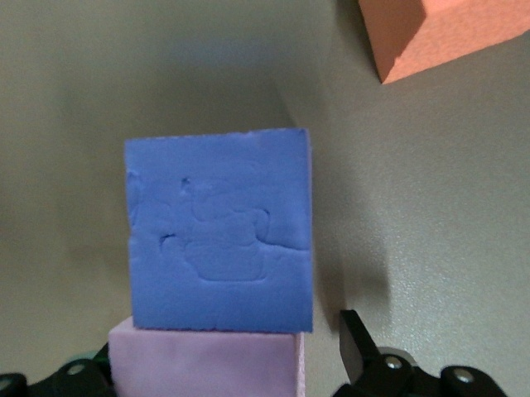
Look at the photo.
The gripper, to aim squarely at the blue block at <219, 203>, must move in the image up.
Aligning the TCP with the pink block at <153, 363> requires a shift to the left.
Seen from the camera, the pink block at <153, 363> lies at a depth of 0.10 m.
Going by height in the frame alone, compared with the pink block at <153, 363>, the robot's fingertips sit higher.
